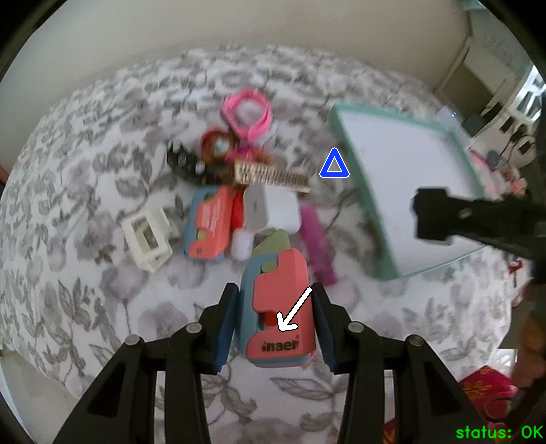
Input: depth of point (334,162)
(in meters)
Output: 0.236 m
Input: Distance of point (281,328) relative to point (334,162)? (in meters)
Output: 0.210 m
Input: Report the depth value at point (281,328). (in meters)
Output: 0.085 m
